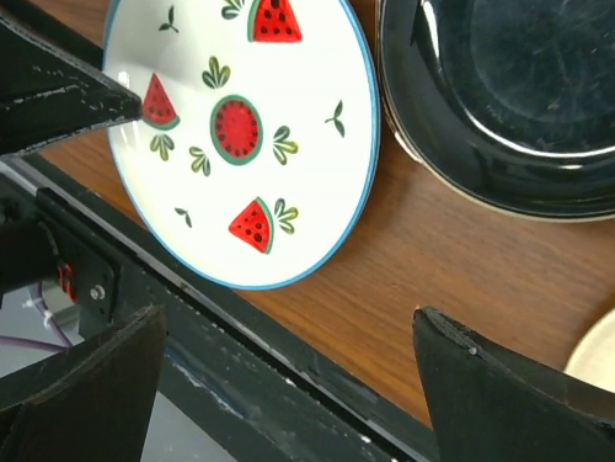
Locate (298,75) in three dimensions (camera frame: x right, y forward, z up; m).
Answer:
(-0.005, 0.263, 0.083)

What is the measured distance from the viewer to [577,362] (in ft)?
0.731

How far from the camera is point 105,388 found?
0.099 meters

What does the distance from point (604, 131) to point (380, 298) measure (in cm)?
14.6

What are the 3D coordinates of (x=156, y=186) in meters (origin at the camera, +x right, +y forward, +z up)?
(-0.108, 0.346, 0.032)

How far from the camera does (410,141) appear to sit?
0.743 feet

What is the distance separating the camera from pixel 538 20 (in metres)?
0.194

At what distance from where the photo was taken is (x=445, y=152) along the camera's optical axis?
0.218 m

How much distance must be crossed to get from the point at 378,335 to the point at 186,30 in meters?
0.218

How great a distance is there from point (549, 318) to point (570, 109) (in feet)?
0.341

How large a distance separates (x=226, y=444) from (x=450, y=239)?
0.269m

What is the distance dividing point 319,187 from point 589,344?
0.154 m

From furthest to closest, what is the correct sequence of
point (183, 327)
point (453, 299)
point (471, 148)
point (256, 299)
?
point (183, 327) > point (256, 299) > point (453, 299) > point (471, 148)

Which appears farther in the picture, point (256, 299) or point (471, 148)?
point (256, 299)

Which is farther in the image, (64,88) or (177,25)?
(177,25)

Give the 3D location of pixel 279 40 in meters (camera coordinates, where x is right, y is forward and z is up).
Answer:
(-0.015, 0.261, 0.101)

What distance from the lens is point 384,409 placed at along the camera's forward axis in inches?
12.39

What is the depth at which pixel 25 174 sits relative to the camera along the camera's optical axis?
18.60 inches

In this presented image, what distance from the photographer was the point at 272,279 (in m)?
0.296

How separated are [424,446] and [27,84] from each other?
0.304 m

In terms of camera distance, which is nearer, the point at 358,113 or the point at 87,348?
the point at 87,348

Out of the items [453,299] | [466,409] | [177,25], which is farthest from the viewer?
[177,25]

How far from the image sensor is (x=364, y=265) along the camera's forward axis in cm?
29.0
